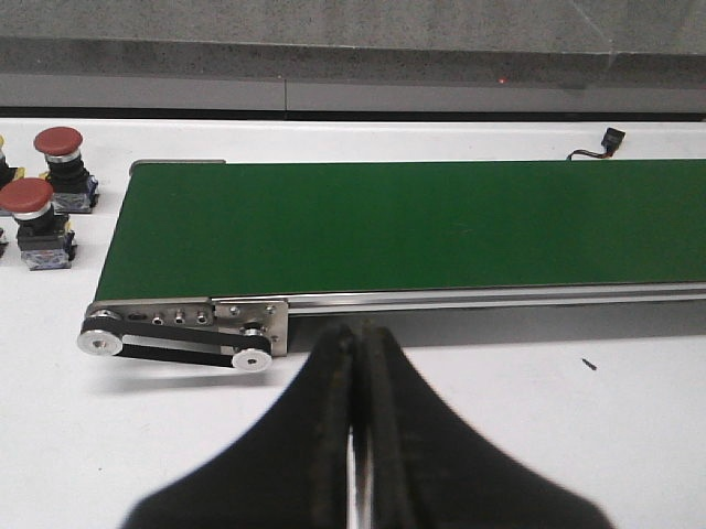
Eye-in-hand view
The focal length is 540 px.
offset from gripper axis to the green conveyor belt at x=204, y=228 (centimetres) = left by 11 and down by 7
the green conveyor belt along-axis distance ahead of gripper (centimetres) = 30
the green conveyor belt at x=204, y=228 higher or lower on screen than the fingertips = higher
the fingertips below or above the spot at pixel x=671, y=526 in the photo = above
